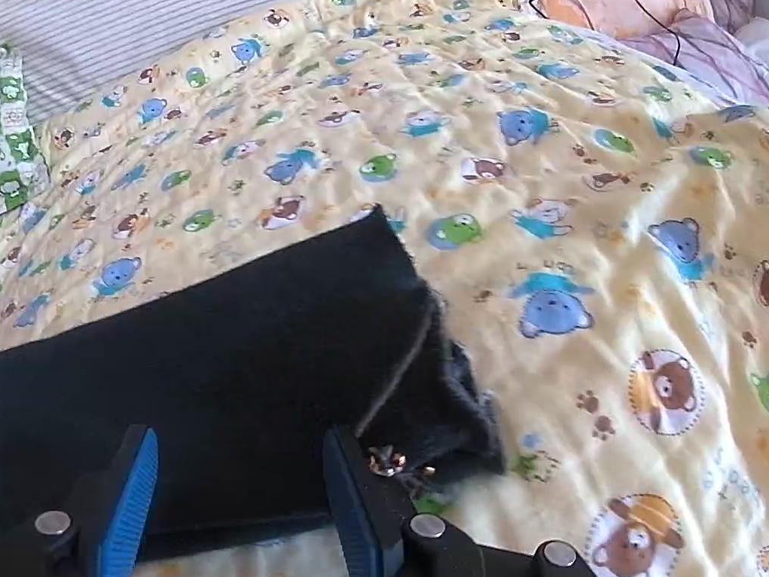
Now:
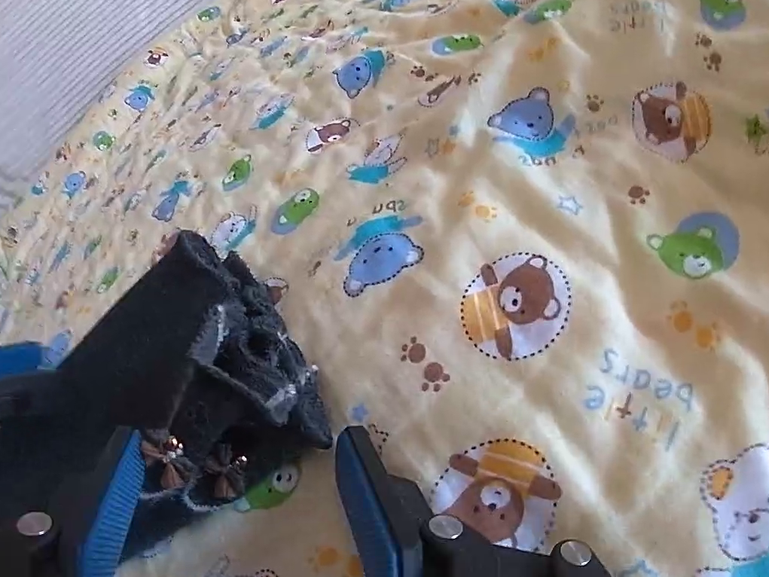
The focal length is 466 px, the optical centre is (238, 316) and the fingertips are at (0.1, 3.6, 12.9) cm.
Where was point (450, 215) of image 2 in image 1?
[619, 299]
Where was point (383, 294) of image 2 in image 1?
[557, 344]
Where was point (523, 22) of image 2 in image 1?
[688, 156]
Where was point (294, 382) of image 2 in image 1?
[482, 400]
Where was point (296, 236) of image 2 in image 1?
[456, 256]
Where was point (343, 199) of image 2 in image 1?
[511, 241]
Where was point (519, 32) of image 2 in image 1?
[684, 164]
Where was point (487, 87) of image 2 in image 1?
[656, 199]
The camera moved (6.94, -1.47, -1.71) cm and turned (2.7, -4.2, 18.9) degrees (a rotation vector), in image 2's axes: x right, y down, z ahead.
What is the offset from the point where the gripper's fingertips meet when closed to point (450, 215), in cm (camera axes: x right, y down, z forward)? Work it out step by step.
In image 1: (619, 299)
Lens distortion: too large to triangulate
Estimated depth ~ 13.4 cm
Right of the camera ~ 6.7 cm
Down from the camera ~ -3.2 cm
Offset = (right, down, depth) - fingertips = (6.7, -3.2, 13.4) - (0.1, 3.6, 12.9) = (6.6, -6.8, 0.5) cm
Between the fingers? no
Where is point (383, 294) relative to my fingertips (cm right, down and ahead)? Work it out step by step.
In image 1: (557, 344)
Lens distortion: too large to triangulate
Estimated depth ~ 13.7 cm
Right of the camera = (x - centre x) * depth / focal length = (383 - 238) * 13.7 / 466 = 4.3 cm
Down from the camera = (y - centre y) * depth / focal length = (294 - 316) * 13.7 / 466 = -0.6 cm
Offset = (right, down, depth) - fingertips = (4.3, -0.6, 13.7) - (0.1, 3.6, 12.9) = (4.2, -4.2, 0.8) cm
Between the fingers? no
